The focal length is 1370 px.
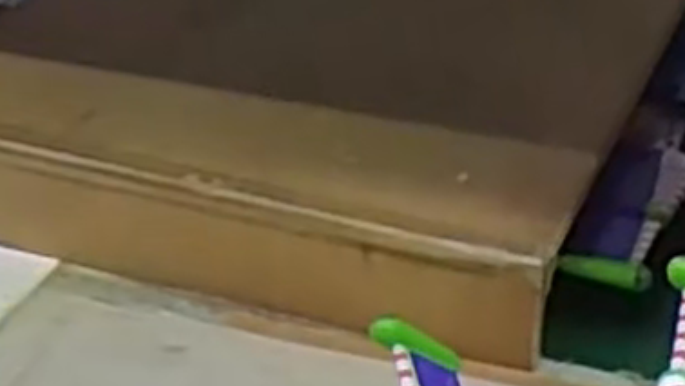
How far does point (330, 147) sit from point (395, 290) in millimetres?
83

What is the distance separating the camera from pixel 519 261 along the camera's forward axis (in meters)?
0.57

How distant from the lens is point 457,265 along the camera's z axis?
0.59m

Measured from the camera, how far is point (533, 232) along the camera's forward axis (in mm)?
586

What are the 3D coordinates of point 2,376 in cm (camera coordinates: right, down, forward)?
(-15.0, 8.1, 60.9)

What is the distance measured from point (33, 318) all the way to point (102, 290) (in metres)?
0.04

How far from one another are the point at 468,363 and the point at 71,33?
1.266 feet

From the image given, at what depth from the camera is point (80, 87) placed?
2.304 ft

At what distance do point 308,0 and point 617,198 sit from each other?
25.8cm

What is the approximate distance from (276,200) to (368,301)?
0.06 metres

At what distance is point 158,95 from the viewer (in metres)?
0.69

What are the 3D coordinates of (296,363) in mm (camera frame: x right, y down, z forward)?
(-20, 74, 598)

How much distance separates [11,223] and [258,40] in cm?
24.0

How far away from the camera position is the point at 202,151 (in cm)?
65.3

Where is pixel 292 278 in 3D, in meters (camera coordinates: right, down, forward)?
(-0.023, 0.039, 0.629)

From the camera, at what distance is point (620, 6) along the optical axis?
74.7cm

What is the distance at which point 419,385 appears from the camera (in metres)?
0.49

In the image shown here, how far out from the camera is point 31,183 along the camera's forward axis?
0.65 metres
